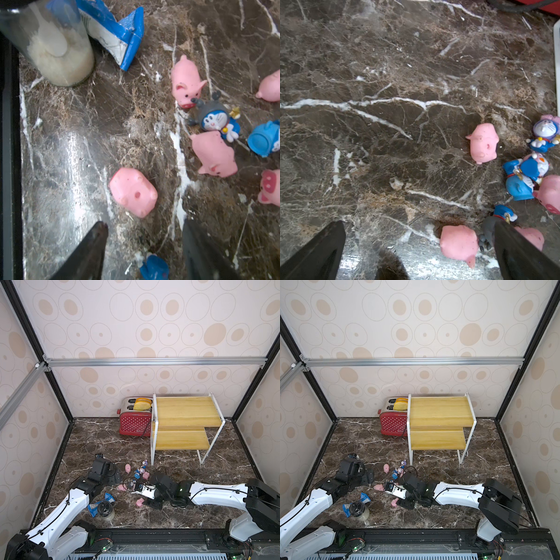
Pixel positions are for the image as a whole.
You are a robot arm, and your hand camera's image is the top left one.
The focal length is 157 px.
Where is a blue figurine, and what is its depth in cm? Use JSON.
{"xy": [154, 269], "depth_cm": 12.7}
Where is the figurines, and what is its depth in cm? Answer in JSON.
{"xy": [214, 119], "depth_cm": 15.2}
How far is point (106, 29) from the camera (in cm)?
16.6
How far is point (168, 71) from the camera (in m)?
0.192
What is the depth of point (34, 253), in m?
0.144
